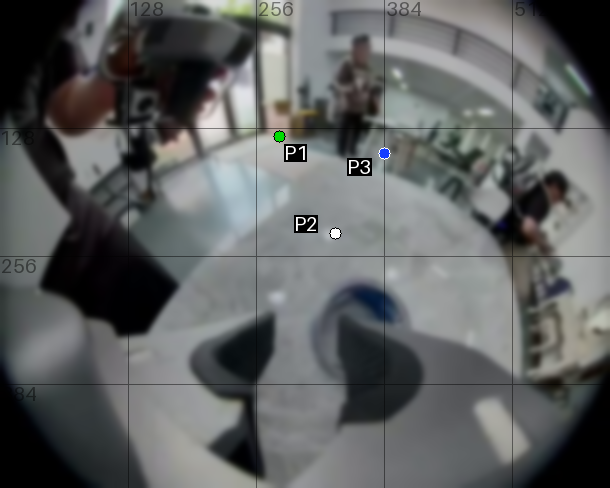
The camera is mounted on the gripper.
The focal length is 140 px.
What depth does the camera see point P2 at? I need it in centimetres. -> 24.6 cm.
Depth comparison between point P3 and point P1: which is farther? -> Point P1.
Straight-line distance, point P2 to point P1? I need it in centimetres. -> 361.0 cm.
